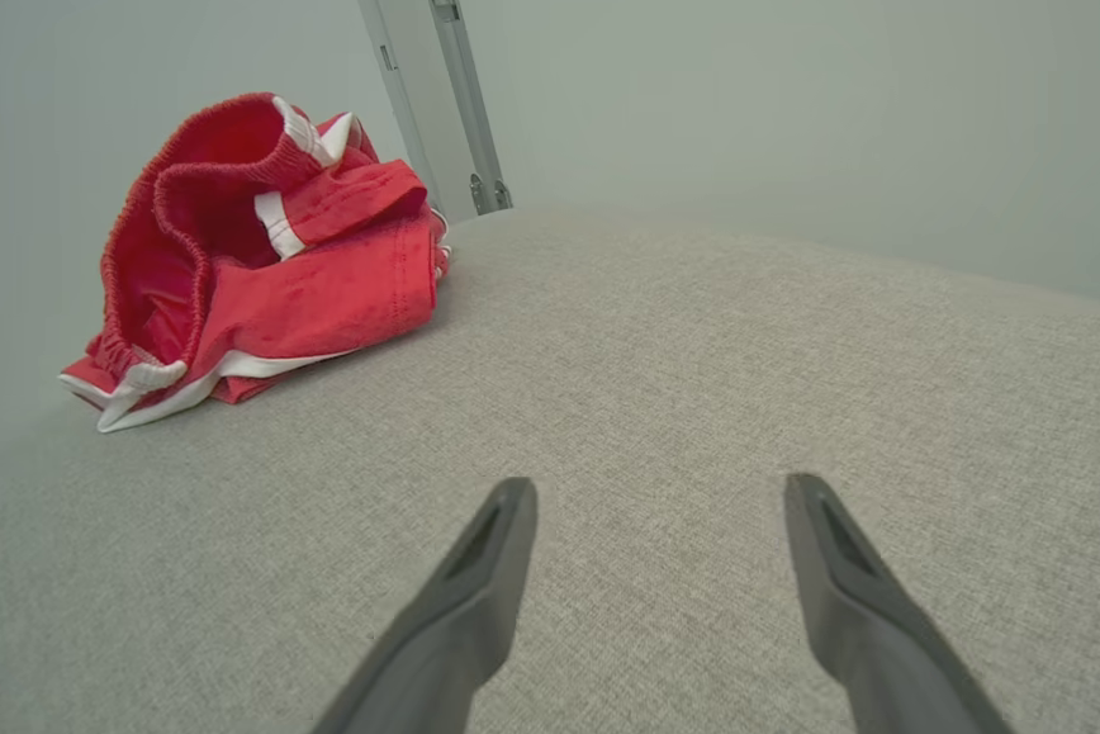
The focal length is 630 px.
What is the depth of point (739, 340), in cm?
29.1
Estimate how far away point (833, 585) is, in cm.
8.3
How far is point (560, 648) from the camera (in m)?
0.179
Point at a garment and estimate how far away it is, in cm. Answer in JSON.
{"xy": [274, 257], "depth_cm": 34.2}
